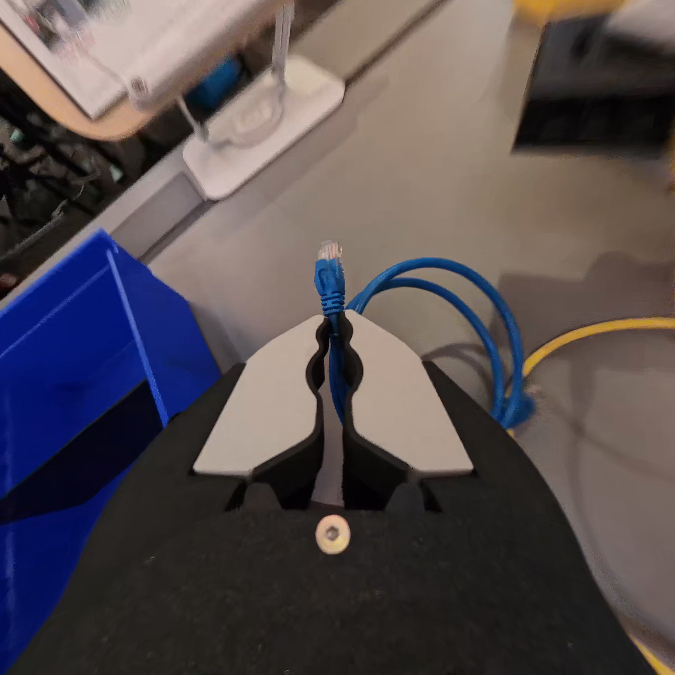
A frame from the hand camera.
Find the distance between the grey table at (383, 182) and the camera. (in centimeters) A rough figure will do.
30 centimetres
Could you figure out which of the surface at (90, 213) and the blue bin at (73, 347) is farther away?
the surface at (90, 213)
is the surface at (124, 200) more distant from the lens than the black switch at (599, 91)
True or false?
true
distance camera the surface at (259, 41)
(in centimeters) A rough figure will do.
186 centimetres
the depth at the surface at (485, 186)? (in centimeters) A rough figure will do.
26 centimetres
